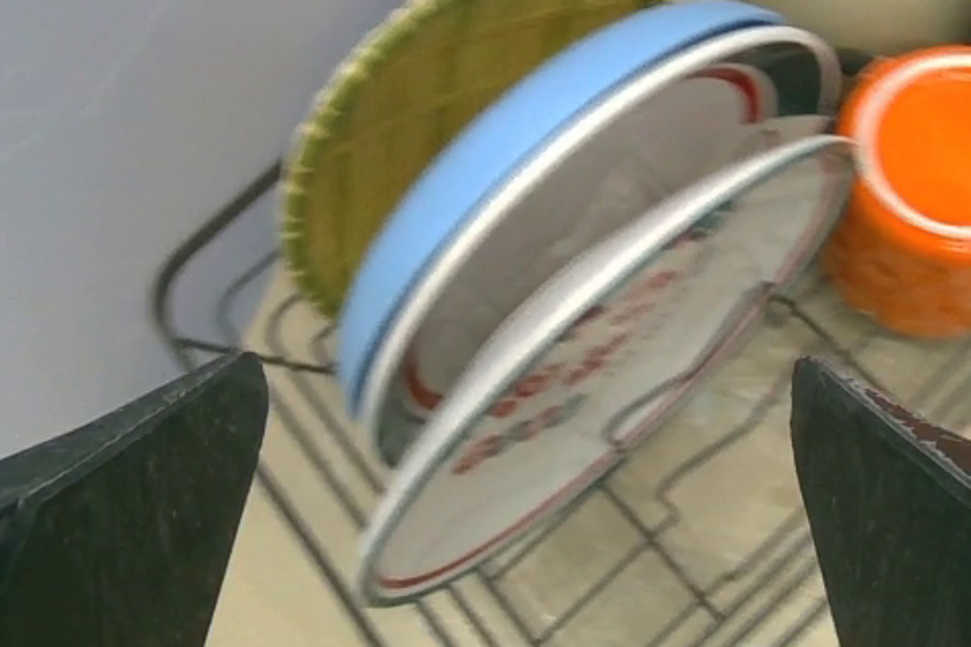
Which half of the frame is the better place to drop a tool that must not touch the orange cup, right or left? Left.
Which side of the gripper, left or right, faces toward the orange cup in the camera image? Right.
